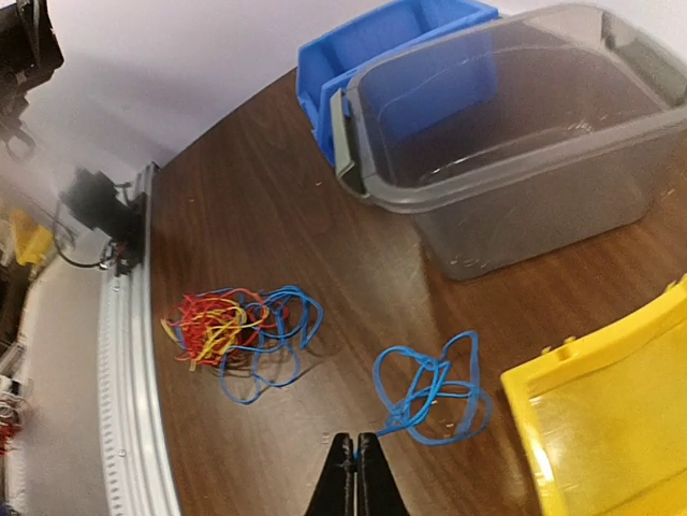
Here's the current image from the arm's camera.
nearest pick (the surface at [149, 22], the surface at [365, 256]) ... The surface at [365, 256]
